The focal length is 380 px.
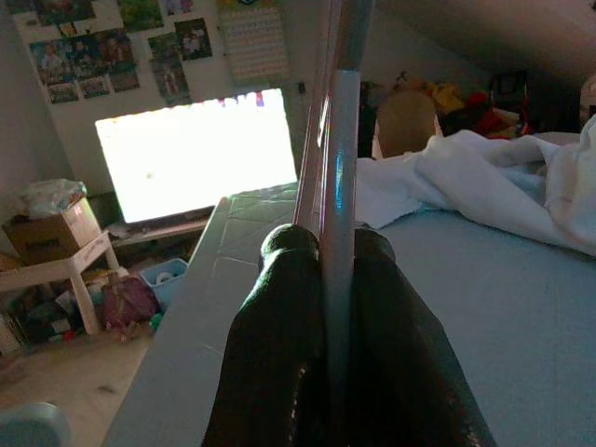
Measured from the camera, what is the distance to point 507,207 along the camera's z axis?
1.146 ft

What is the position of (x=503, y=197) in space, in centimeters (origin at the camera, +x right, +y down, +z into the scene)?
(19.4, -2.5, 36.1)

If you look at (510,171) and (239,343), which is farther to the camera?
(510,171)

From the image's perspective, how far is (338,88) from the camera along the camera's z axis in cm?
7.7

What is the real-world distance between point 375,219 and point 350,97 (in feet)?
1.193

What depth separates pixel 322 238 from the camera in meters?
0.074

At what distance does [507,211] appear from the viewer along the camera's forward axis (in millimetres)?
348

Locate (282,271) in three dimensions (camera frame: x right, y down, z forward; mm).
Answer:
(-3, 9, 69)

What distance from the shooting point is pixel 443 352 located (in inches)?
2.36

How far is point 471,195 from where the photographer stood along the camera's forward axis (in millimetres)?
387

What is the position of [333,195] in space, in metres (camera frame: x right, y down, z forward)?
(0.006, -0.006, 0.076)

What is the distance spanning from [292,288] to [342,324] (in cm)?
1.2

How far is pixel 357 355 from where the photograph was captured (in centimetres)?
6.4

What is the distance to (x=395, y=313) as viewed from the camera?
0.063 m

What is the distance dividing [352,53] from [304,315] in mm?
53

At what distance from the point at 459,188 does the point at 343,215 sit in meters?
0.368

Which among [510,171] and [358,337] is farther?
[510,171]

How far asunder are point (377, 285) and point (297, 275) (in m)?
0.014

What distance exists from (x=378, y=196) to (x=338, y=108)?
385mm

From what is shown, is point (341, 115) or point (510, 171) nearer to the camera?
point (341, 115)

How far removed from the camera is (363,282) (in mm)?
69
